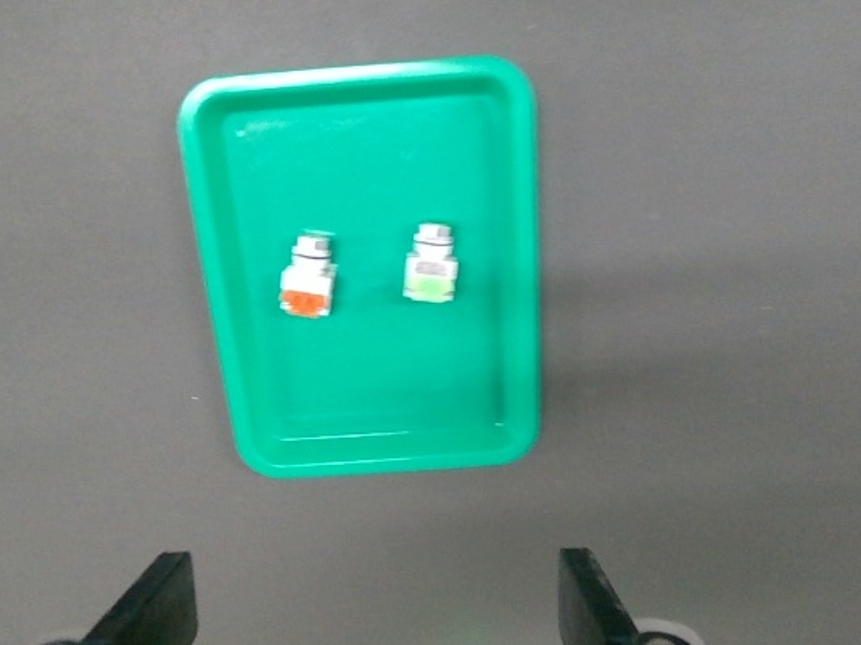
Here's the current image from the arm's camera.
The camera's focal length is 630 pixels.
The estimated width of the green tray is 26.3cm.
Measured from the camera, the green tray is 49.3cm away.
